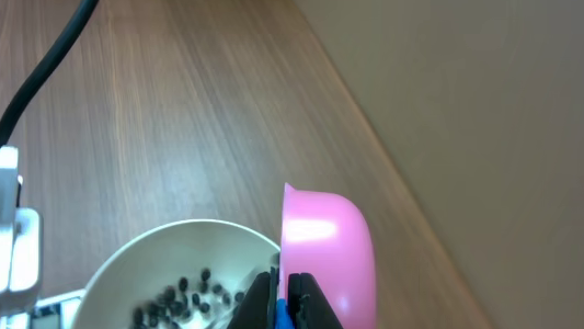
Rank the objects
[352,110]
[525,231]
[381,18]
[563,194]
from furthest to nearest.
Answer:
[352,110] > [381,18] > [525,231] > [563,194]

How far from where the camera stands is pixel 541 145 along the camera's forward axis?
355 mm

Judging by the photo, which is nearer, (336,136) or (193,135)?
(193,135)

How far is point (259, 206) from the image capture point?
42.7 cm

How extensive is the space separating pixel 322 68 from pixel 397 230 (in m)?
0.321

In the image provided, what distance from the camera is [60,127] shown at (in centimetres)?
41.4

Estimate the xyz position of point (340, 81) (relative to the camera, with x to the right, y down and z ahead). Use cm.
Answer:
(8.5, -14.6, 62.6)

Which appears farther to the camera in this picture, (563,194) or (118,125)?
(118,125)

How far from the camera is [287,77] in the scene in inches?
23.32

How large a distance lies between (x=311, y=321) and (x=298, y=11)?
752 mm

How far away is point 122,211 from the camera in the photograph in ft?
1.234

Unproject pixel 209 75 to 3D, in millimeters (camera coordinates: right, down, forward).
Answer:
(-126, -137, 542)

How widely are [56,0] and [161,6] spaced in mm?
159

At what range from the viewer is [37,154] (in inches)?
15.23

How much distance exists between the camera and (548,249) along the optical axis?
1.190 ft

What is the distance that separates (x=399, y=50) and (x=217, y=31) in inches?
12.24

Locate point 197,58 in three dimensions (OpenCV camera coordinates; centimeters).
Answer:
(-14.9, -16.7, 55.7)

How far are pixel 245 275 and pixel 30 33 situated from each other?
0.470 metres

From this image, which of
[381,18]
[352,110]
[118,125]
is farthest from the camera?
[352,110]

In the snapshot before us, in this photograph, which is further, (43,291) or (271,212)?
(271,212)

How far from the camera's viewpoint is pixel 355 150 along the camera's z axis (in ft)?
1.746

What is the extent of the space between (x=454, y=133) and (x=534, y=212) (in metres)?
0.125

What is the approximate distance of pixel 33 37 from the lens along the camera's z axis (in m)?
0.486
